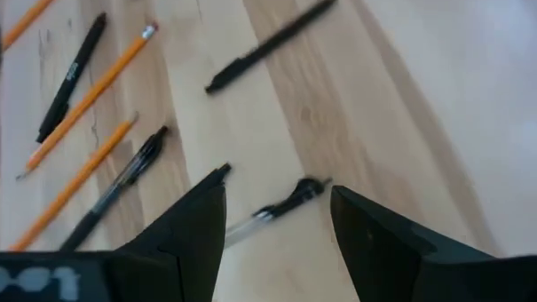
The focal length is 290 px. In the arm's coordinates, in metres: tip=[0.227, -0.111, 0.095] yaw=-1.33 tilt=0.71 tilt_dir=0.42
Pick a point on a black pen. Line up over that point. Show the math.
Black pen: pixel (59, 107)
Spot straight below the gripper: (291, 225)
Offset right in the picture ~ -0.211 m
Offset up in the picture ~ 0.109 m
Picture right, in the arm's axes = (cos(yaw), sin(yaw)) = (cos(-1.33), sin(-1.33)) = (0.238, -0.971)
Picture up, in the arm's axes = (-sin(yaw), cos(yaw)) = (0.971, 0.238)
Move = offset right * picture right + offset up * picture up = -0.211 * (0.238, -0.971) + 0.109 * (0.971, 0.238) = (0.056, 0.231) m
Goal = tip + move = (0.227, -0.111) + (0.056, 0.231) = (0.283, 0.120) m
Distance to move = sqrt(0.056**2 + 0.231**2) = 0.238 m
Already lined up (within 0.02 m)? 0.238 >= 0.02, so no
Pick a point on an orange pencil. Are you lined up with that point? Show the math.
Orange pencil: pixel (60, 130)
Spot straight below the gripper: (291, 225)
Offset right in the picture ~ -0.206 m
Offset up in the picture ~ 0.087 m
Picture right, in the arm's axes = (cos(yaw), sin(yaw)) = (cos(-1.33), sin(-1.33)) = (0.238, -0.971)
Picture up, in the arm's axes = (-sin(yaw), cos(yaw)) = (0.971, 0.238)
Move = offset right * picture right + offset up * picture up = -0.206 * (0.238, -0.971) + 0.087 * (0.971, 0.238) = (0.035, 0.221) m
Goal = tip + move = (0.227, -0.111) + (0.035, 0.221) = (0.262, 0.110) m
Distance to move = sqrt(0.035**2 + 0.221**2) = 0.224 m
Lined up (within 0.02 m)? 0.224 >= 0.02, so no
